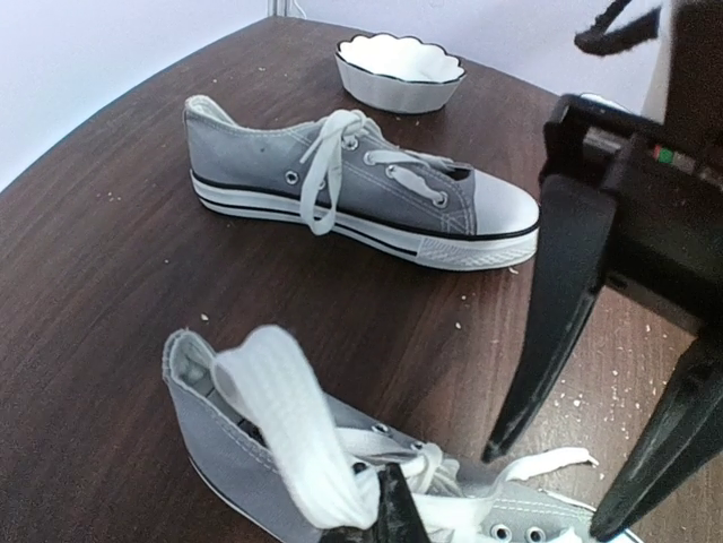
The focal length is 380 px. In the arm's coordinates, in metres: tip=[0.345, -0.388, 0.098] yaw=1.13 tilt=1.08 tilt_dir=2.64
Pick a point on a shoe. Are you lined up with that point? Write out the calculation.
Shoe: pixel (328, 174)
Spot straight below the gripper: (353, 502)
Gap right in the image: about -0.025 m
Gap up in the image: about 0.160 m
Image right, in the arm's axes = (cos(yaw), sin(yaw)) = (cos(1.13), sin(1.13)) = (0.427, 0.904)
Image up, in the arm's axes = (-sin(yaw), cos(yaw)) = (-0.904, 0.427)
Move = gap right * image right + gap up * image up = -0.025 * (0.427, 0.904) + 0.160 * (-0.904, 0.427) = (-0.155, 0.046) m
Target = tip + move = (0.345, -0.388) + (-0.155, 0.046) = (0.190, -0.342) m
Distance to move = sqrt((-0.155)^2 + 0.046^2) = 0.162 m
Lined up (within 0.02 m)? 0.162 >= 0.02, so no
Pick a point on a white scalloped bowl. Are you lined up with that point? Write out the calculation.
White scalloped bowl: pixel (400, 67)
Spot straight below the gripper: (353, 502)
Gap right in the image: about 0.036 m
Gap up in the image: about 0.442 m
Image right, in the arm's axes = (cos(yaw), sin(yaw)) = (cos(1.13), sin(1.13)) = (0.427, 0.904)
Image up, in the arm's axes = (-sin(yaw), cos(yaw)) = (-0.904, 0.427)
Move = gap right * image right + gap up * image up = 0.036 * (0.427, 0.904) + 0.442 * (-0.904, 0.427) = (-0.384, 0.221) m
Target = tip + move = (0.345, -0.388) + (-0.384, 0.221) = (-0.039, -0.167) m
Distance to move = sqrt((-0.384)^2 + 0.221^2) = 0.443 m
Lined up (within 0.02 m)? 0.443 >= 0.02, so no
